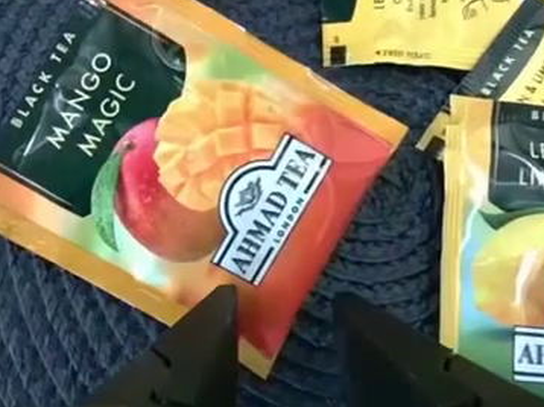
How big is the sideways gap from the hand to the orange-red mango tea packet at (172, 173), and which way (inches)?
left 1.0
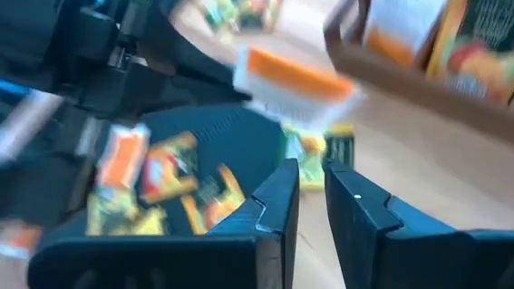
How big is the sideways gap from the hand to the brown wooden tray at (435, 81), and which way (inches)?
right 4.1
